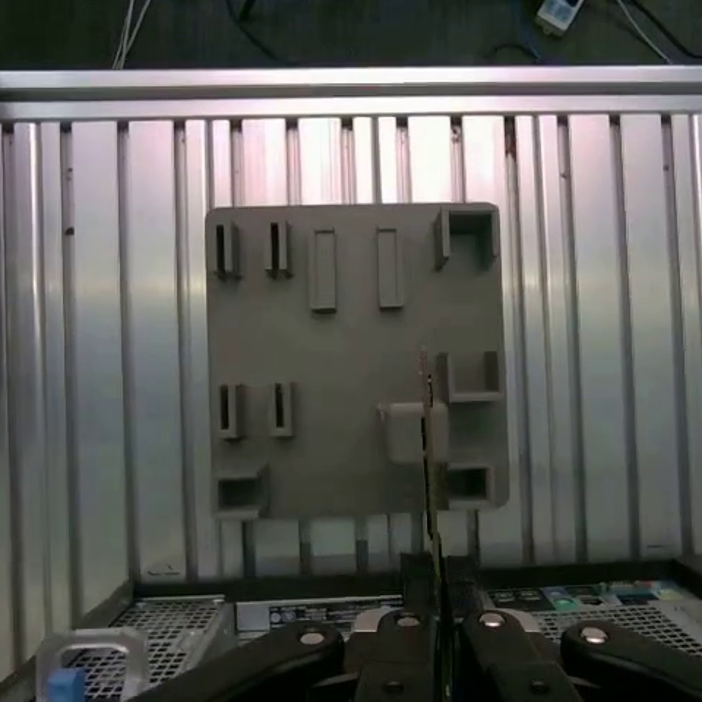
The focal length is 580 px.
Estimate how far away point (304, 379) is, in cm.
40.2
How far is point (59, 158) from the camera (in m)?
0.41
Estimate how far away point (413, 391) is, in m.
0.41
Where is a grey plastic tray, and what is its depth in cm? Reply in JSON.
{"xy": [331, 296], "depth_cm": 39.5}
